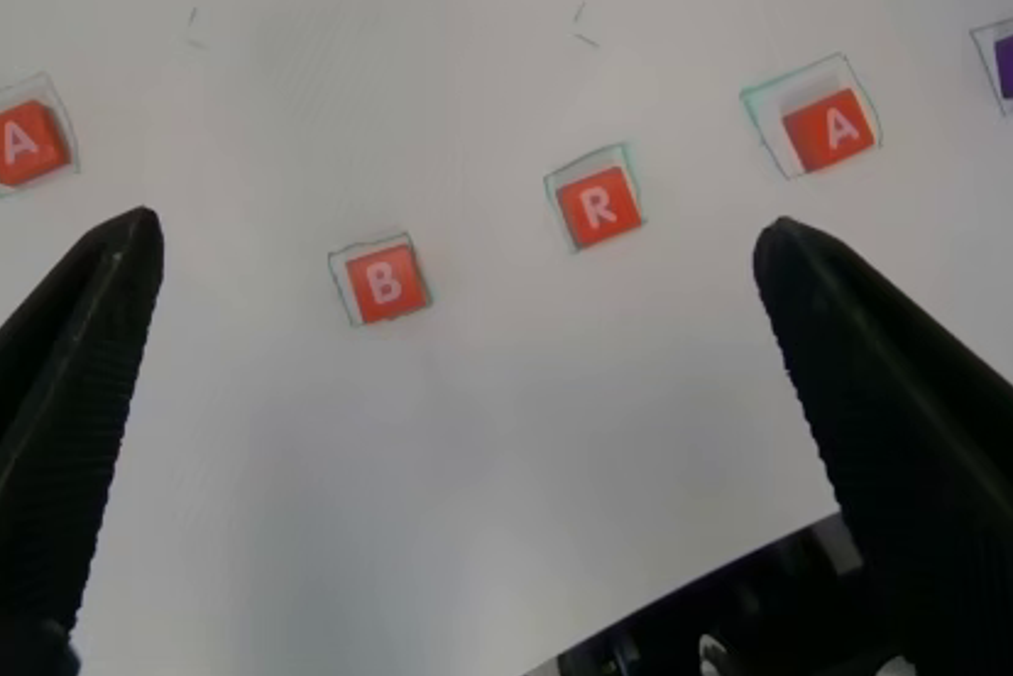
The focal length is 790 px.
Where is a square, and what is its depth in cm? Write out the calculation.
Location: (811, 111)
Endpoints: (795, 71), (832, 165)
Apparent size = √((832 − 795)² + (165 − 71)²) = 101 px
Real size ≈ 5.1 cm
Distance = focal length × real size ÷ apparent size = 790 × 5.1 ÷ 101 = 39.9 cm
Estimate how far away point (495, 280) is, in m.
0.375
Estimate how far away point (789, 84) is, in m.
0.384
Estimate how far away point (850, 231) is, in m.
0.384
